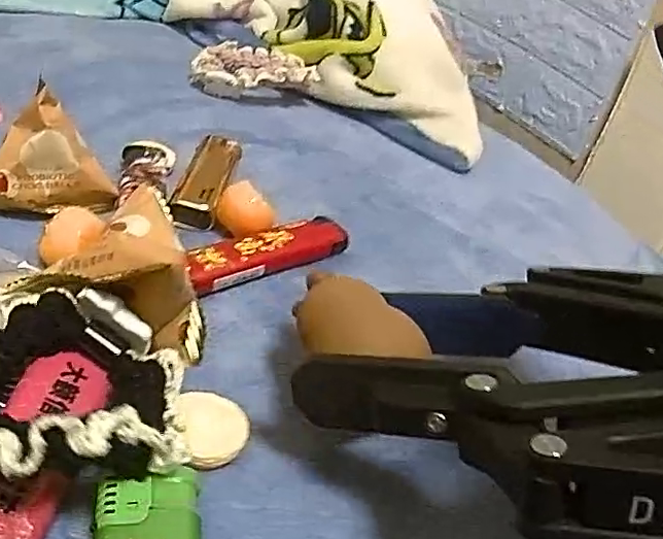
The distance of the spot at (262,311) from the pink lighter at pixel (6,519) is about 12.0 centimeters.
Of the pink lighter at pixel (6,519) and the spot at (262,311), the one farther from the camera is the spot at (262,311).
Depth-wise, of the spot at (175,36) and the spot at (41,538), the nearer is the spot at (41,538).
The distance of the spot at (532,113) from the spot at (604,293) is about 55.1 centimeters.
The range from the camera to the spot at (532,113) is 68.3 centimeters.
The spot at (604,293) is at a depth of 18.6 centimeters.
